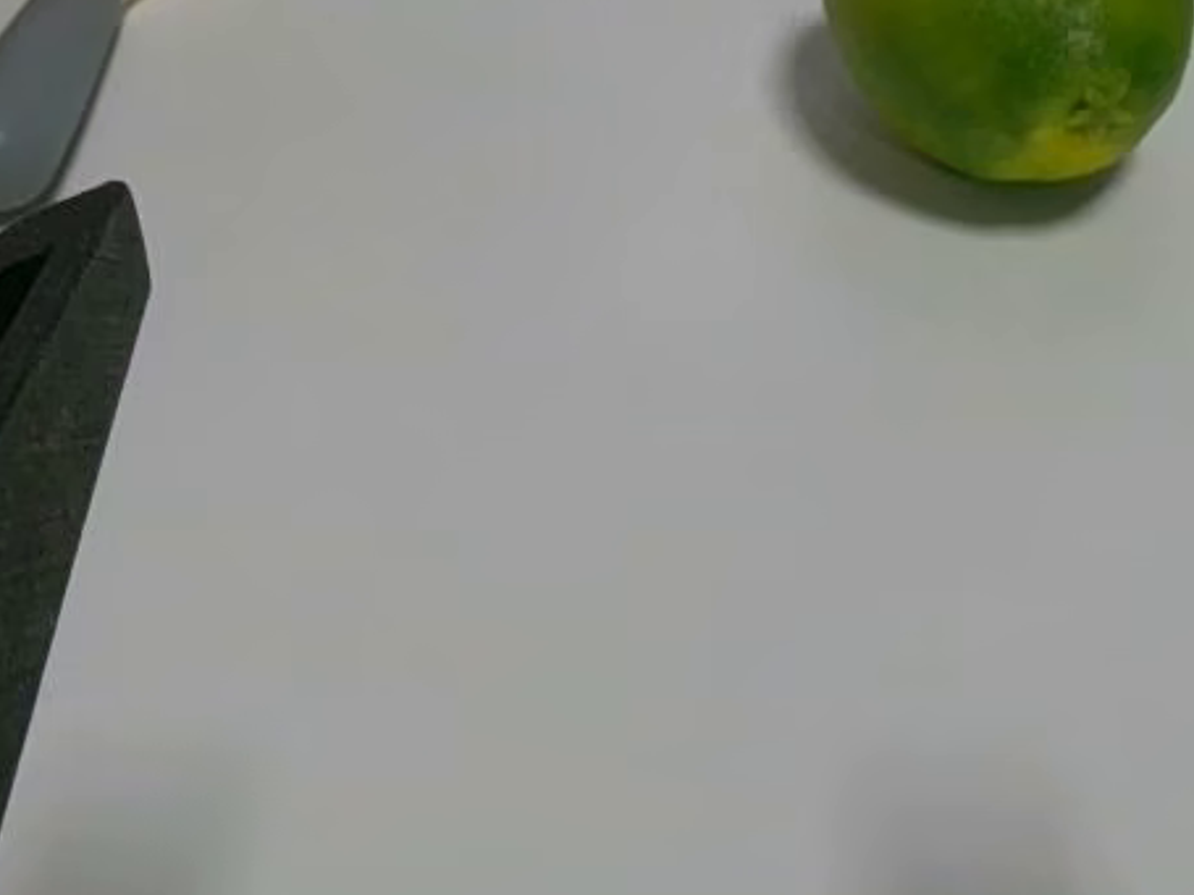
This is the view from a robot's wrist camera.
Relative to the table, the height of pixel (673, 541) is 0 centimetres.
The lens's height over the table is 19 centimetres.
